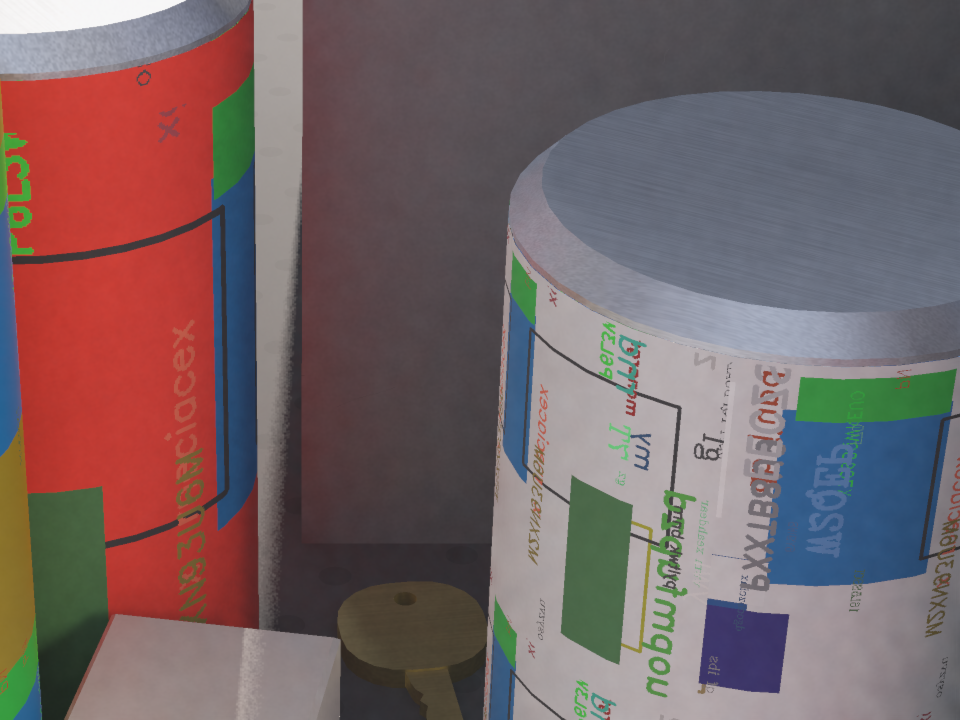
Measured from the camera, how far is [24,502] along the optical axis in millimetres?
306

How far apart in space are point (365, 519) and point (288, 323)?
0.09 m

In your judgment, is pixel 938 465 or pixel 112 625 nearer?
pixel 938 465

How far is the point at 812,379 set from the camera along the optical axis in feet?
0.90

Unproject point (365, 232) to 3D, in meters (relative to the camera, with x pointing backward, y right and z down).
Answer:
(-0.394, -0.019, -0.021)

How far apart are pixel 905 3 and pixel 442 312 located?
3.65 inches

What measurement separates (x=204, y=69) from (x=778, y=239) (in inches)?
3.33

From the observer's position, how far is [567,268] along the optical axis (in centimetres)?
28.7

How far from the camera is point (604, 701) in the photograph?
0.31 m

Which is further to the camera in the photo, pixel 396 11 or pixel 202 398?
pixel 396 11

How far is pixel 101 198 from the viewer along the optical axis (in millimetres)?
318

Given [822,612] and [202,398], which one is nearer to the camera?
[822,612]

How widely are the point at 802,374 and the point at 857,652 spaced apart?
42mm

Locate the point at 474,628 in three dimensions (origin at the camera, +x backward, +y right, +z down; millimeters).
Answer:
(-397, -1, 45)

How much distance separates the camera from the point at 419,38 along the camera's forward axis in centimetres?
37.8

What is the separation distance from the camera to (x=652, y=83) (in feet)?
1.26

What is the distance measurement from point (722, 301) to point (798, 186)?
3.5cm

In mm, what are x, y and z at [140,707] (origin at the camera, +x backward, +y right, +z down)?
(-326, -47, 48)

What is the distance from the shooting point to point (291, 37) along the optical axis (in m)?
0.64

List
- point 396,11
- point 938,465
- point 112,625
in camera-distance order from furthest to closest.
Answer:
1. point 396,11
2. point 112,625
3. point 938,465

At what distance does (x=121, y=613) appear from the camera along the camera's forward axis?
0.35 metres

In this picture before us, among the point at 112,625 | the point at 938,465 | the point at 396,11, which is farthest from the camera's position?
the point at 396,11
